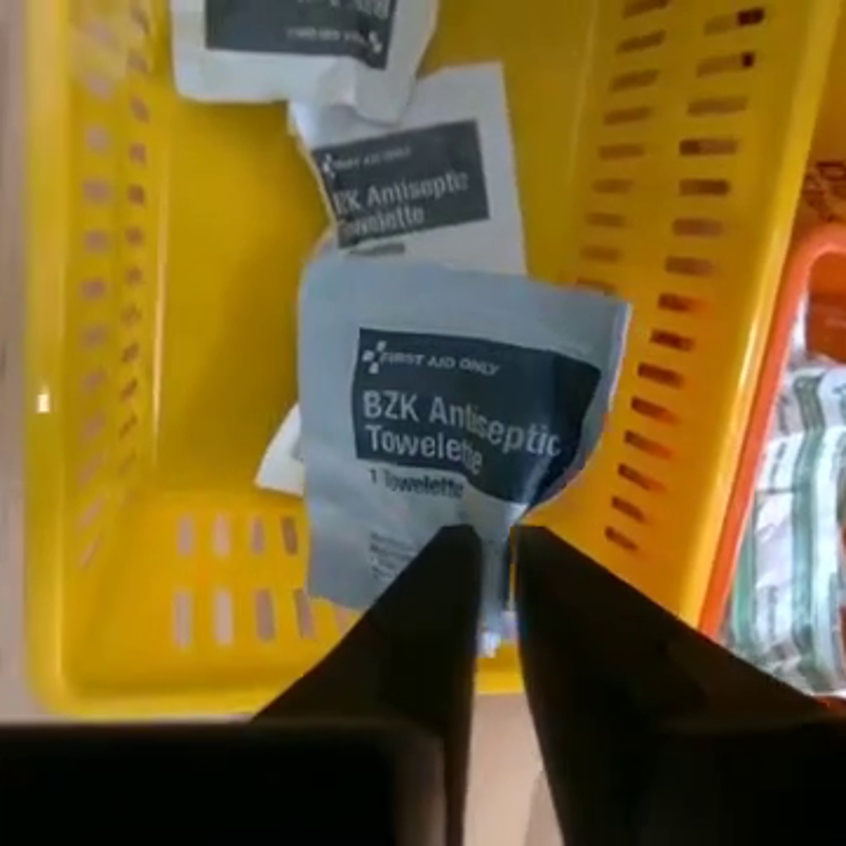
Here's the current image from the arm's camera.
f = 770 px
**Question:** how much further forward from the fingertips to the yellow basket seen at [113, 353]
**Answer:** 1.0 inches.

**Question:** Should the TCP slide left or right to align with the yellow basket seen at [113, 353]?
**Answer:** Left.

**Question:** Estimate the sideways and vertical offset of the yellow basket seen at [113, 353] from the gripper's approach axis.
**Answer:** 2.5 inches to the left; 0.9 inches up.

